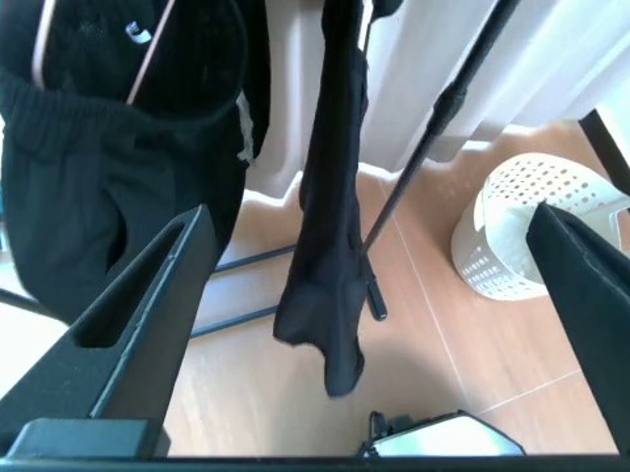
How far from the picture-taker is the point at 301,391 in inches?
46.43

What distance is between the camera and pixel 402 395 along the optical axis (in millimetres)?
1193

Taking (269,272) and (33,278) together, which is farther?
(269,272)

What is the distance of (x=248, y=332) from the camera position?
1237 millimetres

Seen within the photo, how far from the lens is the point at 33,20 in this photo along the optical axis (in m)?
0.246

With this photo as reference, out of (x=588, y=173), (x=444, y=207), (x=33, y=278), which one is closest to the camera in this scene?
(x=33, y=278)

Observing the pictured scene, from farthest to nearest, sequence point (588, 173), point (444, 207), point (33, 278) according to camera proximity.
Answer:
1. point (444, 207)
2. point (588, 173)
3. point (33, 278)

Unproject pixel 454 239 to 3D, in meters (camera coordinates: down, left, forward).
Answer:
(0.010, -0.436, 1.303)

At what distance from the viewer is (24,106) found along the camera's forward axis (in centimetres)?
22.1

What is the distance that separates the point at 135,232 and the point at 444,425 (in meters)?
0.860

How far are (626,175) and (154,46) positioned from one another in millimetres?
1624

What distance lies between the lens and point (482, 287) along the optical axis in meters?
1.223

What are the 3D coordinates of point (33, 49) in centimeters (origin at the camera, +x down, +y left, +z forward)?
(-10.3, 15.4, 24.3)

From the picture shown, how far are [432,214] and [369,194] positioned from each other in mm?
222

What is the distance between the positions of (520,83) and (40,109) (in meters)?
1.218

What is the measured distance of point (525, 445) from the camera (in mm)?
1168

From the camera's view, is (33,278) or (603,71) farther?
(603,71)

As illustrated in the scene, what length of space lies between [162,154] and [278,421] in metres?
0.969

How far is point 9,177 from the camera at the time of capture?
241mm

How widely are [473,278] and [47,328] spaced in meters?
1.204

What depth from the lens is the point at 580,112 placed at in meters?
1.461

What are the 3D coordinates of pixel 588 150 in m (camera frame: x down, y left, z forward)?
(-0.325, -1.031, 1.535)

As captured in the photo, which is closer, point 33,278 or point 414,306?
point 33,278
